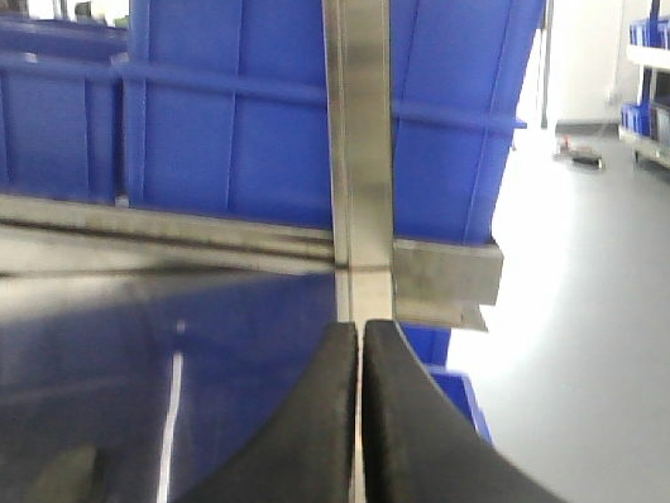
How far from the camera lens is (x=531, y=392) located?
2189 mm

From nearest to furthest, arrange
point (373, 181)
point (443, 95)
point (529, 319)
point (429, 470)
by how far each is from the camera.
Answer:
point (429, 470) < point (373, 181) < point (443, 95) < point (529, 319)

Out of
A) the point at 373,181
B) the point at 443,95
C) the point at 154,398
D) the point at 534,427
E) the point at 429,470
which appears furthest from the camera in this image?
the point at 534,427

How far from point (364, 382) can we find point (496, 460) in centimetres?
3.6

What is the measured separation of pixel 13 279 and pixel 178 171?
8.12 inches

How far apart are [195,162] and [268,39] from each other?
16.7 cm

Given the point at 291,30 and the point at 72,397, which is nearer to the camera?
the point at 72,397

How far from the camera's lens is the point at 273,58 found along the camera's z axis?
0.681 m

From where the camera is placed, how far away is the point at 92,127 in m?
0.760

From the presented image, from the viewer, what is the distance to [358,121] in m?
0.609

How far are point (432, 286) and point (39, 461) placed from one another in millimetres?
459

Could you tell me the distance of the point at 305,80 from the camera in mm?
686

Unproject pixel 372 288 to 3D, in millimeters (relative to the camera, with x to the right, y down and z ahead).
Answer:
(37, 37, 614)

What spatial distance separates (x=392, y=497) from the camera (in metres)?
0.069

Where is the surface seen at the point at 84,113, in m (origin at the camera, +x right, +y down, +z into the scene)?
(-0.300, -0.166, 0.752)

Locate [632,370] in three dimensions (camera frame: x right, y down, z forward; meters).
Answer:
(1.085, 0.435, 2.280)

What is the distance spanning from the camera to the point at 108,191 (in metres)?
0.793

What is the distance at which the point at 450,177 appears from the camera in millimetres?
729

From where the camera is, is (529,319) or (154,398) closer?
(154,398)

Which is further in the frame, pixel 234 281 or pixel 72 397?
pixel 234 281

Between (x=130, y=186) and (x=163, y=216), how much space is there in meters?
0.071

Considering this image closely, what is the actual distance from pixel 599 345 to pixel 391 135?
2.128m

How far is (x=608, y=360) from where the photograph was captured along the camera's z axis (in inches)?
92.44
